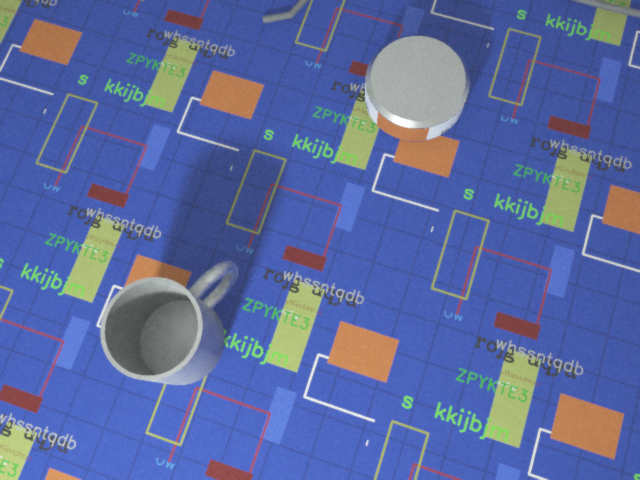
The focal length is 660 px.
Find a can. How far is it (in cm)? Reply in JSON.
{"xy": [416, 87], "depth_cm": 53.3}
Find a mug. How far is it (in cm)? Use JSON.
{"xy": [167, 327], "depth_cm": 52.3}
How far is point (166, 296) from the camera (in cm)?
50.7
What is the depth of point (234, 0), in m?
0.601
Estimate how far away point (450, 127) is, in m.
0.554
